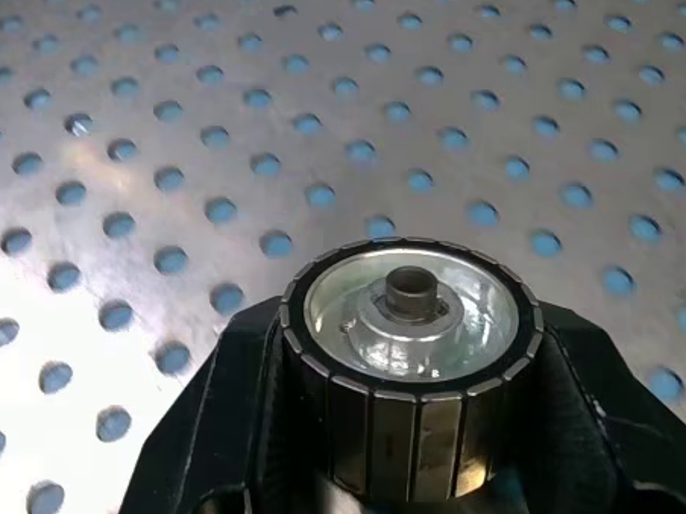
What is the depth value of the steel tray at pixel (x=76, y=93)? Approximately 15.2 cm
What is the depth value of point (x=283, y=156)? Approximately 13.9 cm
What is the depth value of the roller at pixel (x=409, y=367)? Approximately 7.9 cm
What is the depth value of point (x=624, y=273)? Approximately 12.1 cm
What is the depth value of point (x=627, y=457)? Approximately 6.2 cm
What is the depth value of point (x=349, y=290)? Approximately 9.3 cm
